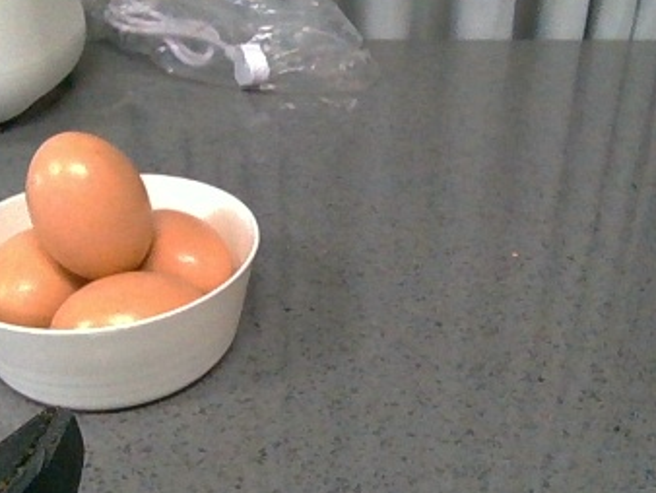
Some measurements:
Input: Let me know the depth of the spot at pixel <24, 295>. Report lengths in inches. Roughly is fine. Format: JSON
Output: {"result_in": 11}
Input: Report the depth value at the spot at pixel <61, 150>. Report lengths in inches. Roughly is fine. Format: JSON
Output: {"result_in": 11}
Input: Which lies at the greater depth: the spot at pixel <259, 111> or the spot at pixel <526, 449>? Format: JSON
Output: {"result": "spot at pixel <259, 111>"}
